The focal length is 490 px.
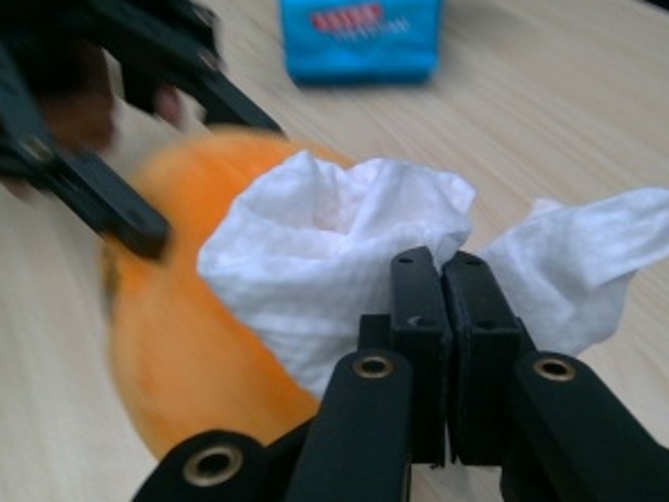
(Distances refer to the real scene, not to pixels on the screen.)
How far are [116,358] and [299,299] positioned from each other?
7.6cm

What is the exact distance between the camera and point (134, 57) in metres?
0.194

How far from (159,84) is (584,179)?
0.810 ft

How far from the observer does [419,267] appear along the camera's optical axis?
92mm

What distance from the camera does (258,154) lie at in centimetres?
16.3

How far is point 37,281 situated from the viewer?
0.268 metres

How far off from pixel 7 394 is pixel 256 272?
19.0 cm

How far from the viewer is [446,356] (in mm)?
73

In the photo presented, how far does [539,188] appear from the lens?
293 mm

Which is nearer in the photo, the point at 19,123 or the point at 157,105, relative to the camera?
the point at 19,123

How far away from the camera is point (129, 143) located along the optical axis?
34.1 centimetres

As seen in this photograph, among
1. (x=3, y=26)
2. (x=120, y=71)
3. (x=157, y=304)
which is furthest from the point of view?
(x=120, y=71)

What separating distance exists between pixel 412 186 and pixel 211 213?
66 millimetres

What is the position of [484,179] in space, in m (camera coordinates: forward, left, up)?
(0.301, -0.095, 0.045)

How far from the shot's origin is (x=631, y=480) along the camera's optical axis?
1.80 inches

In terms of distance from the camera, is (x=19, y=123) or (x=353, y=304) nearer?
(x=353, y=304)

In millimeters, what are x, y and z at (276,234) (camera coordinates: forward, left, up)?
(103, 11, 3)

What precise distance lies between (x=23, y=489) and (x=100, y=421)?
0.033 meters

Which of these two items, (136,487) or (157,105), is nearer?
(136,487)

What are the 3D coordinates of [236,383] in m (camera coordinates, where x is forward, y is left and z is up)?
(0.119, 0.023, -0.031)

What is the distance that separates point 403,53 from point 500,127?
88 mm

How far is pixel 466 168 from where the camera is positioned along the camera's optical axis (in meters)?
0.308

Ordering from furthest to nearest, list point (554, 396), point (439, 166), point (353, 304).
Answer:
1. point (439, 166)
2. point (353, 304)
3. point (554, 396)
